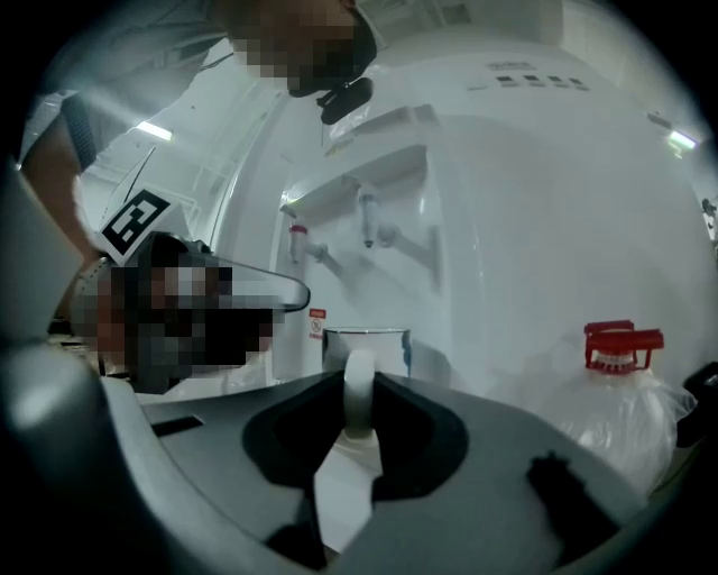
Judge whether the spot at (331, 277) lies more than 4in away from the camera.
Yes
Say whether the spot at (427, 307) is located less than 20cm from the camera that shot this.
Yes
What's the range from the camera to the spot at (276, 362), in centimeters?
I'd say 24.5cm.
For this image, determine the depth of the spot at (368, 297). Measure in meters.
0.192m.
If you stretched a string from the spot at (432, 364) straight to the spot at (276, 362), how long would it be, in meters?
Around 0.233m, point to point.
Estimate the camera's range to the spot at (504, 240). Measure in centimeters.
It's 12.5cm away.
